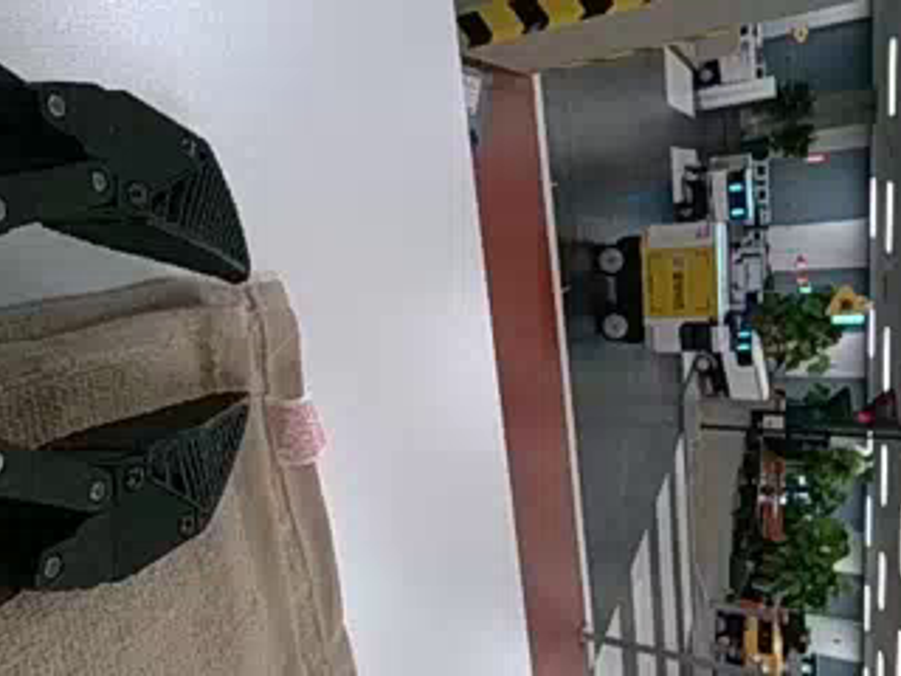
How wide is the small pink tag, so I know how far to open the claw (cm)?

1.7 centimetres

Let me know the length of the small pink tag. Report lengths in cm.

2.5 centimetres

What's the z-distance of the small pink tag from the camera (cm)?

21.9 centimetres

